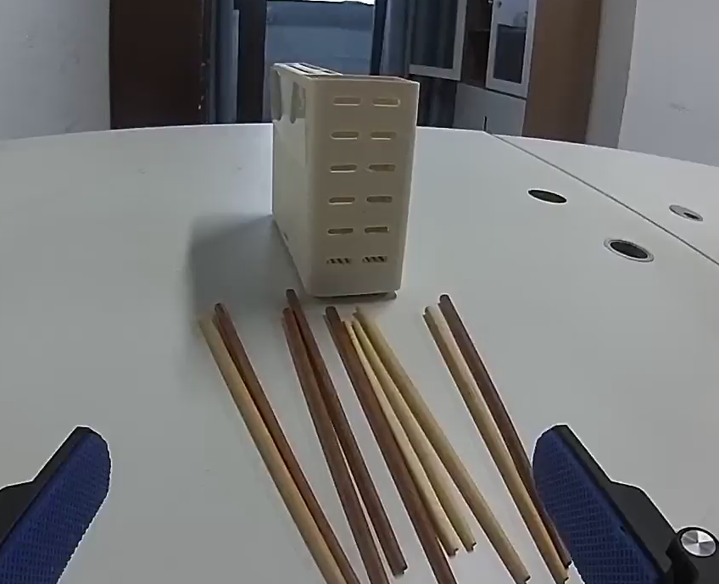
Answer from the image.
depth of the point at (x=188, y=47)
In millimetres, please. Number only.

2106

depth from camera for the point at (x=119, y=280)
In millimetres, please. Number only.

380

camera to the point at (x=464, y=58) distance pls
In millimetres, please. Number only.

2926

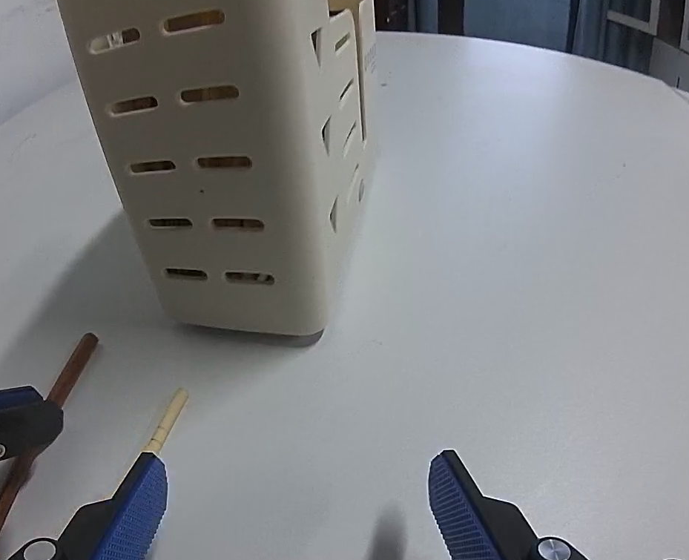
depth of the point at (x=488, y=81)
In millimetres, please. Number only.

481

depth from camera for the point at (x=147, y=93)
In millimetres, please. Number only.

120

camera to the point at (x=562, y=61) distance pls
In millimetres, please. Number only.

625

